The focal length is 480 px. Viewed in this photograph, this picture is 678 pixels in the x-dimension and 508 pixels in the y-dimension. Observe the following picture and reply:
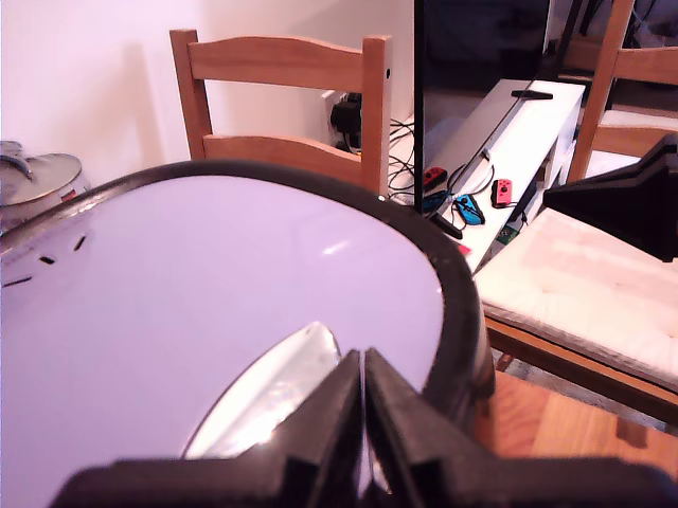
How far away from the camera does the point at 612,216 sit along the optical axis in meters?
0.279

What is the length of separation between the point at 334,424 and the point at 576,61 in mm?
2422

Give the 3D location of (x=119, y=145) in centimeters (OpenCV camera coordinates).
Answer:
(-28.3, -13.5, 61.0)

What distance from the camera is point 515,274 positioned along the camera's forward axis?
0.710 metres

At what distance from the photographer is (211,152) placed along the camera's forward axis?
61.8 cm

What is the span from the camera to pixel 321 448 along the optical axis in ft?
0.269

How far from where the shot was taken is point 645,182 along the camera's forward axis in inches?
10.17

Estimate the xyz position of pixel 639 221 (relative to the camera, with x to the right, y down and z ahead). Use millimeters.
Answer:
(165, -17, 268)

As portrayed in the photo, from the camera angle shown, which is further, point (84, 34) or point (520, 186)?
point (520, 186)

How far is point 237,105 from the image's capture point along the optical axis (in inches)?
29.18

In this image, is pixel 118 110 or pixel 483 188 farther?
pixel 483 188

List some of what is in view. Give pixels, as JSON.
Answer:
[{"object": "silver metal button", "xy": [270, 386]}]

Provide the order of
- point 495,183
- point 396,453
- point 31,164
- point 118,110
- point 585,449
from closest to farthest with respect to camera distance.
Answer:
point 396,453 → point 585,449 → point 31,164 → point 118,110 → point 495,183

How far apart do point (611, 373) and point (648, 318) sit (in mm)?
98

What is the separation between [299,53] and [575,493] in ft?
1.701

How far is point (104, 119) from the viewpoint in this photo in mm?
586

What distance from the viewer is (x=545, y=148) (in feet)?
3.532

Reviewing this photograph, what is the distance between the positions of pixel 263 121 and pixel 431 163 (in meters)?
0.297
